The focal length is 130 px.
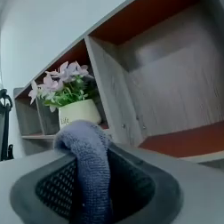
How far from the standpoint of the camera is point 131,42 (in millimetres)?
337

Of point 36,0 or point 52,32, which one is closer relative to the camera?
point 52,32

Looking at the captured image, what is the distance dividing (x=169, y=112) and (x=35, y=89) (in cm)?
35.5

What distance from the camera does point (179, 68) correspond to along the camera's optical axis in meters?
0.286

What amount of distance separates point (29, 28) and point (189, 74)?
977 millimetres

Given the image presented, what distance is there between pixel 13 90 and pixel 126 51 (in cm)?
65.2

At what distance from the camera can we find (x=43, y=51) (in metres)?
0.617

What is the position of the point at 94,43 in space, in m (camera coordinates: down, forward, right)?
(-0.151, 0.268, -0.037)

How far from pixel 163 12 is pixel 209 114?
24.7 cm

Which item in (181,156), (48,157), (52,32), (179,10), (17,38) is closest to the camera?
(48,157)

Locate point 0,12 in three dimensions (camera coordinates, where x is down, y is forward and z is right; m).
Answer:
(-1.424, 1.265, -1.708)

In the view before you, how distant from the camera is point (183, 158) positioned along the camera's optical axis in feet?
0.657

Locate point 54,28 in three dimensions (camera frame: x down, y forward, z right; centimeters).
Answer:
(-39.5, 53.2, -28.0)

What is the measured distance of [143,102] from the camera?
1.181 ft

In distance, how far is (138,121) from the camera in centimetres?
34.3

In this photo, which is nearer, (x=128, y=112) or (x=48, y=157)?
(x=48, y=157)

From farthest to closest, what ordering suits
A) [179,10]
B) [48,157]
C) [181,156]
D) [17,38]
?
[17,38]
[179,10]
[181,156]
[48,157]

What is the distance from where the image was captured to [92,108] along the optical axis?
1.222ft

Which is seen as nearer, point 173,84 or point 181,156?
point 181,156

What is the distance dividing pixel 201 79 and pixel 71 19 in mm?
521

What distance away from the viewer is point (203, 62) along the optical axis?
252mm

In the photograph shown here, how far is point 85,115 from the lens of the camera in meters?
0.353

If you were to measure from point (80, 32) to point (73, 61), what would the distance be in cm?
17.3
